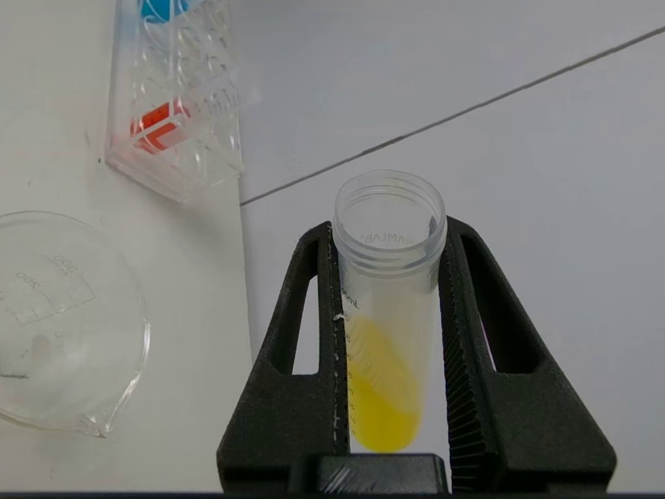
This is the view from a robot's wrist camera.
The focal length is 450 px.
Q1. Find the distance between the tube seen at <386, 305> and the camera.
A1. 11.8 cm

Q2. What's the z-distance of point <664, 70> from the camera?
A2. 36.3 cm

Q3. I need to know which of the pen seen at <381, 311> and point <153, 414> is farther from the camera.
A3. no pen in view

